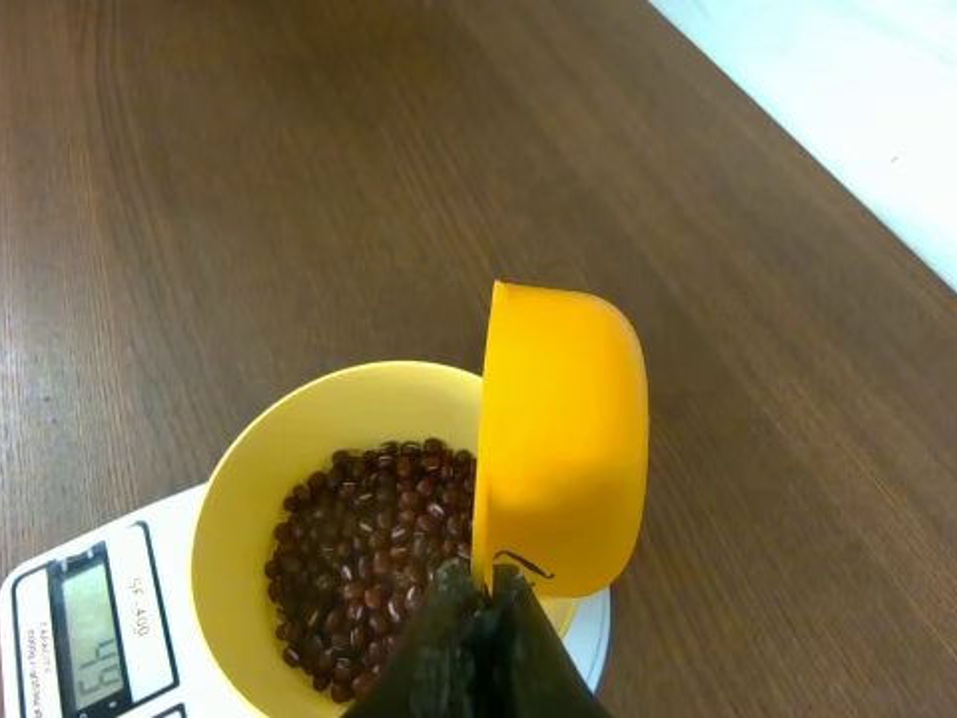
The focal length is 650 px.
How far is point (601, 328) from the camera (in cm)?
12.3
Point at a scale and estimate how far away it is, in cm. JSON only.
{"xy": [104, 651], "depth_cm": 23.7}
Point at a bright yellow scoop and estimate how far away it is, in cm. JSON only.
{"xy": [561, 481], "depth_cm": 10.7}
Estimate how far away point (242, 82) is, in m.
0.456
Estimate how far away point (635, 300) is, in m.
0.355
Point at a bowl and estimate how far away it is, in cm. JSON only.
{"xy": [369, 405], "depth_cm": 23.8}
